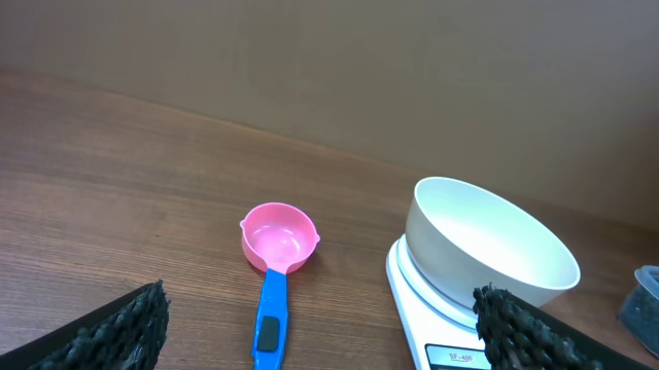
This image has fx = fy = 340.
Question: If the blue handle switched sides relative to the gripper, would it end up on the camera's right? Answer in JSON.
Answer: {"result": "yes"}

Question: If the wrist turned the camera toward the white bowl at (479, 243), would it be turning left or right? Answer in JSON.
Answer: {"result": "right"}

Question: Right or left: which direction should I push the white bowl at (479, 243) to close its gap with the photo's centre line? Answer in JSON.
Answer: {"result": "left"}

